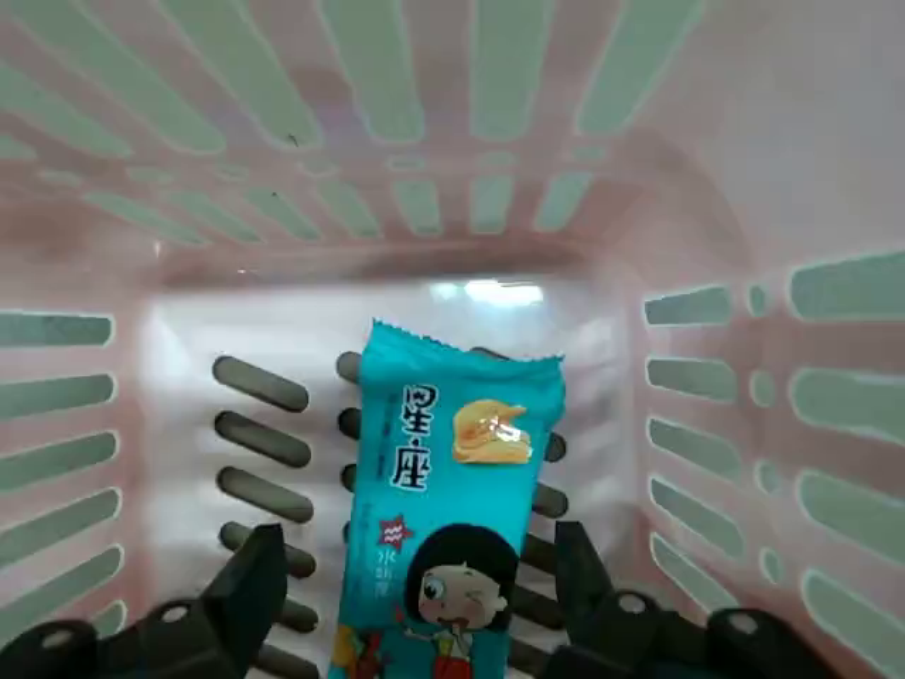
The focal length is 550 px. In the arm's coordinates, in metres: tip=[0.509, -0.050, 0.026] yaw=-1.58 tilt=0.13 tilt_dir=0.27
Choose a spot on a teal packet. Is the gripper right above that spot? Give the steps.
Teal packet: pixel (457, 423)
Where the gripper would land: (424, 533)
Offset right in the picture ≈ 0.011 m
Offset up in the picture ≈ 0.033 m
Picture right, in the arm's axes = (cos(yaw), sin(yaw)) = (cos(-1.58), sin(-1.58)) = (-0.009, -1.000)
Picture up, in the arm's axes = (-sin(yaw), cos(yaw)) = (1.000, -0.009)
Move = offset right * picture right + offset up * picture up = 0.011 * (-0.009, -1.000) + 0.033 * (1.000, -0.009) = (0.033, -0.011) m
New position = tip + move = (0.509, -0.050) + (0.033, -0.011) = (0.542, -0.061) m
Length of the move = sqrt(0.033^2 + (-0.011)^2) = 0.035 m
Lined up (within 0.02 m)? 0.035 >= 0.02, so no
